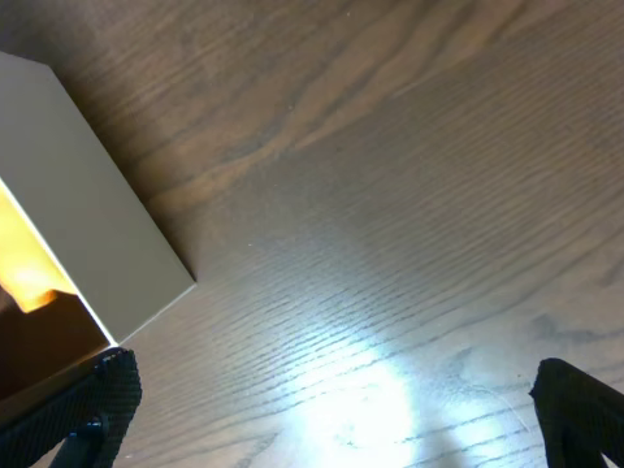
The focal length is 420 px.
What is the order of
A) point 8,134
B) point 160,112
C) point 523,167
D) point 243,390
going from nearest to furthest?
point 8,134, point 523,167, point 160,112, point 243,390

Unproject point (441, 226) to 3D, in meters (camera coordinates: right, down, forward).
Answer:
(0.089, -0.005, 0.285)

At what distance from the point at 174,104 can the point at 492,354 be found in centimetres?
28.4

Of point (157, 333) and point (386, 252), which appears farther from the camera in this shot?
point (157, 333)

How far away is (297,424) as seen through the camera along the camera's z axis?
0.323 metres

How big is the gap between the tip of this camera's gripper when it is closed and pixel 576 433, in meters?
0.050

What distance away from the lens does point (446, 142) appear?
27.5cm

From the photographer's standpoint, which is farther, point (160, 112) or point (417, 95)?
point (160, 112)

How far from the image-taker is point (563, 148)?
266mm

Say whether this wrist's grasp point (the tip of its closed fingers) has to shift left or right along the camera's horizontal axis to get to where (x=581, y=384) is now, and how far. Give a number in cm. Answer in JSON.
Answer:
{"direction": "right", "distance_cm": 4.7}

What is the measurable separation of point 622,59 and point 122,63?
327mm

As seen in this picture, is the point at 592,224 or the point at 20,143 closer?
the point at 20,143

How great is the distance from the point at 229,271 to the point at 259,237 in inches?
1.34

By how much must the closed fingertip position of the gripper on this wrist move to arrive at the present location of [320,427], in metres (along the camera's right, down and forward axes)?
(0.002, 0.113, 0.227)

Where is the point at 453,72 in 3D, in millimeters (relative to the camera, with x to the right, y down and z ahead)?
(91, -105, 267)

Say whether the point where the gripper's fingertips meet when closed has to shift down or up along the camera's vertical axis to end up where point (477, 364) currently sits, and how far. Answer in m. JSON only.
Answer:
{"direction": "down", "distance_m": 0.060}

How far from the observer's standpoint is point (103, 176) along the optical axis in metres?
0.288

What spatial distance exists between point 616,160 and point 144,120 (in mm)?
318

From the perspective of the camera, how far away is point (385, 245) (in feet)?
0.957

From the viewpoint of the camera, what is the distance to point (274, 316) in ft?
1.019

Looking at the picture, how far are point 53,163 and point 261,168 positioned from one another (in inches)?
4.87

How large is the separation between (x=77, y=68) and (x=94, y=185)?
0.296ft

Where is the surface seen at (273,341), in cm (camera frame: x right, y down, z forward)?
(-2.8, 7.9, 31.4)

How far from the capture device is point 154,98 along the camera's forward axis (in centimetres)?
29.4

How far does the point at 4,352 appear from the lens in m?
0.339

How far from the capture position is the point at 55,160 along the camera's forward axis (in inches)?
10.04

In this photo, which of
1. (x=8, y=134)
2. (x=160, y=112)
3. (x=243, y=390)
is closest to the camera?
(x=8, y=134)
